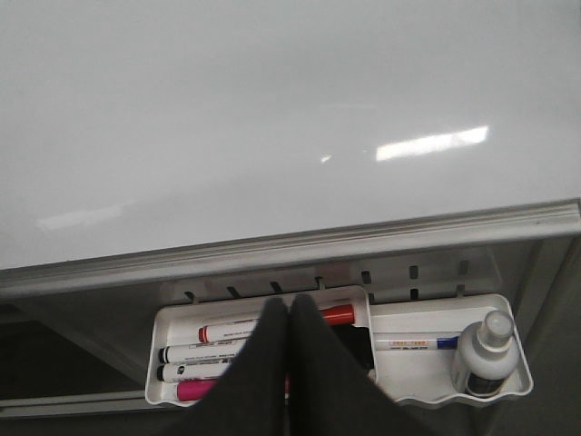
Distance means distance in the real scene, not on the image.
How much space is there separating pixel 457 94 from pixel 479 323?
0.518 feet

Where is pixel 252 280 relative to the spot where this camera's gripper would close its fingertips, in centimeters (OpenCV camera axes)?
(-3.8, 3.3, 28.3)

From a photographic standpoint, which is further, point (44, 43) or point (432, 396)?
point (432, 396)

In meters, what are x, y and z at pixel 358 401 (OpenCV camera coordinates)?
(0.010, 0.029, 0.068)

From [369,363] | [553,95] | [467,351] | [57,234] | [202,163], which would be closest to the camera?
[553,95]

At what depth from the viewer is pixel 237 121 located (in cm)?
25.1

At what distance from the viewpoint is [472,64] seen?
22.7cm

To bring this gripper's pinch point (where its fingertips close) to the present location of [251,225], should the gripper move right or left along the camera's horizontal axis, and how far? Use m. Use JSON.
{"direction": "left", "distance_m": 0.026}

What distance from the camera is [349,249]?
0.833ft

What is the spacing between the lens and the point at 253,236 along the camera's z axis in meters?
0.263

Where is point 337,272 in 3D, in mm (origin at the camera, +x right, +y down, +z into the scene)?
(36, 54, 371)

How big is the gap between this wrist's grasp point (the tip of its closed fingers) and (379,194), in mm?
143

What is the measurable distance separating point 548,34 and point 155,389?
376mm

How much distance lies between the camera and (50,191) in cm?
27.7

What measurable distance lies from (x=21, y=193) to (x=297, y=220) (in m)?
0.174

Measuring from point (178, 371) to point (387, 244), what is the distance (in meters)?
0.237

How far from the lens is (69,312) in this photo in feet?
1.330

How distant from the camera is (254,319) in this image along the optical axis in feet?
1.316

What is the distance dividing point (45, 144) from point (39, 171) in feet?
0.056

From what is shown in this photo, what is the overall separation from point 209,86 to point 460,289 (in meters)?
0.269

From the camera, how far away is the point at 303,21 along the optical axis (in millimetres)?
236

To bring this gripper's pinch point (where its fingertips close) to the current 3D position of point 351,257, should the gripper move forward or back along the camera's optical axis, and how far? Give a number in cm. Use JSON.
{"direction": "forward", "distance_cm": 13.8}

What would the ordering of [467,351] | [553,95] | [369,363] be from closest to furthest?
[553,95] < [467,351] < [369,363]

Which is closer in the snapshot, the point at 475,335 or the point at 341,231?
the point at 341,231

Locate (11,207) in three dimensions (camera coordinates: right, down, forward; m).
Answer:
(-0.178, -0.001, 0.283)

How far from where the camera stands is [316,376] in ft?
0.248

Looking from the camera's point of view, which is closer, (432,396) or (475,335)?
(475,335)
